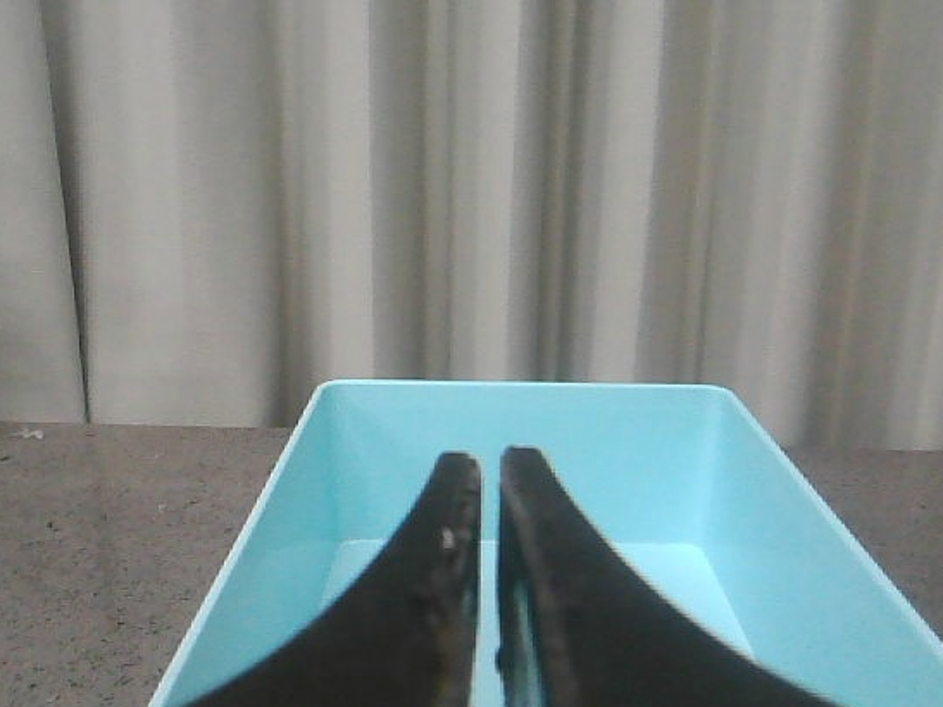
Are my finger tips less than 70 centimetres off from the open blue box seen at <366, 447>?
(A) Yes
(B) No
A
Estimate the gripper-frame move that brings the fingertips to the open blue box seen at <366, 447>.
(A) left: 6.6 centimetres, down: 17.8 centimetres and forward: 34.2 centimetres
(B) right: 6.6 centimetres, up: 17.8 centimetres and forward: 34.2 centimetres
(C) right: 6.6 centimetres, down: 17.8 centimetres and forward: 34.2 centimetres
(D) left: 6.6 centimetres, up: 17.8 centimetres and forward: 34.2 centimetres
A
